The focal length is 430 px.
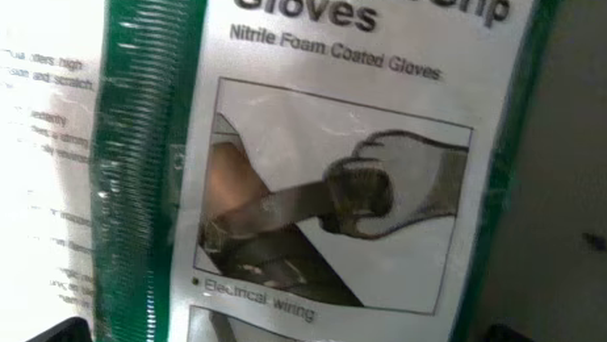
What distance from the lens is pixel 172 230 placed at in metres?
0.089

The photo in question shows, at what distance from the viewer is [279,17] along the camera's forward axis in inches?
3.23

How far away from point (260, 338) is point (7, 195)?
68 millimetres

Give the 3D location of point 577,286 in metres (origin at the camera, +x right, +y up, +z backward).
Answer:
(0.057, -0.024, -0.089)

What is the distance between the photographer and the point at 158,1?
8.6 centimetres

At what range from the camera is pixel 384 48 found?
8.2cm

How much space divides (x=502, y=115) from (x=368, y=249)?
37mm

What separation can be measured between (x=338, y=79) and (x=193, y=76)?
29 millimetres

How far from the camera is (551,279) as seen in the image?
89 millimetres

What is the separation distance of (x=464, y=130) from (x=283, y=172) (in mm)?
36

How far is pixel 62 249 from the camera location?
0.096 m

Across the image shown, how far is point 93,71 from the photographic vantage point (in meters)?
0.090

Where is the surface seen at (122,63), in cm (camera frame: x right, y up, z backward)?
(-3.8, 2.2, -8.8)

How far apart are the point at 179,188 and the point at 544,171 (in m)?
0.074

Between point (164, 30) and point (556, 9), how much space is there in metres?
0.075

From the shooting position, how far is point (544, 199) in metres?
0.088

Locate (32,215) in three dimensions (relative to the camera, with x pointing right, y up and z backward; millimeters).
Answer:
(-64, -10, -97)

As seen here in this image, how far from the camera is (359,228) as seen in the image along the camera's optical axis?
8.5 cm
